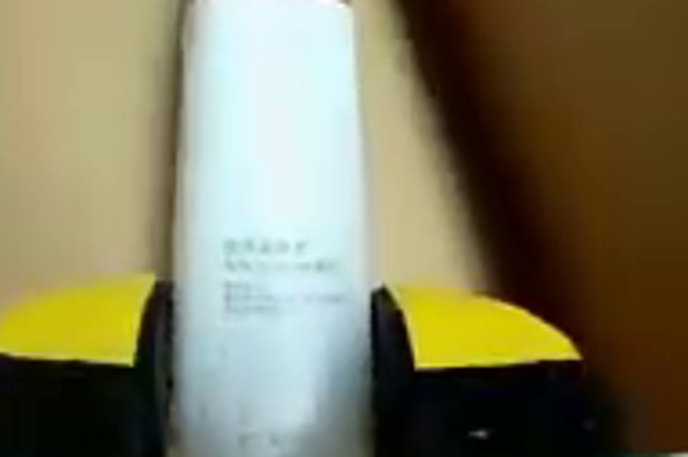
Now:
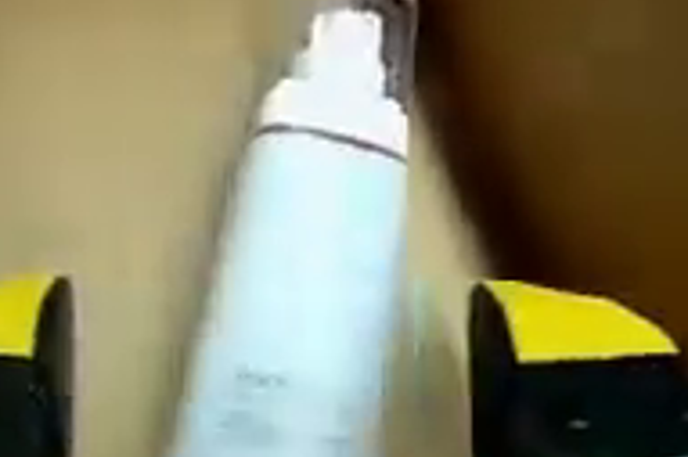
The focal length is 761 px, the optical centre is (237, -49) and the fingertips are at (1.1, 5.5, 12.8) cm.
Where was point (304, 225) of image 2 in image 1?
[268, 83]
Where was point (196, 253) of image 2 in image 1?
[155, 100]
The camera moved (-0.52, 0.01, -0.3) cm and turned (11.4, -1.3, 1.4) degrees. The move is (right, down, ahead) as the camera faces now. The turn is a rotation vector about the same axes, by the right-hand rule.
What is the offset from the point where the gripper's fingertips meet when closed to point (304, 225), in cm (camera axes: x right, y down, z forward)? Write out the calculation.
Match in image 1: (268, 83)
Lens distortion: too large to triangulate
Estimated depth ≈ 10.7 cm
Right of the camera ≈ 1.0 cm
Down from the camera ≈ 4.1 cm
From the fingertips = (right, down, depth) - fingertips = (1.0, 4.1, 10.7) - (1.1, 5.5, 12.8) = (-0.1, -1.4, -2.1) cm
Is that point where the fingertips would close? maybe
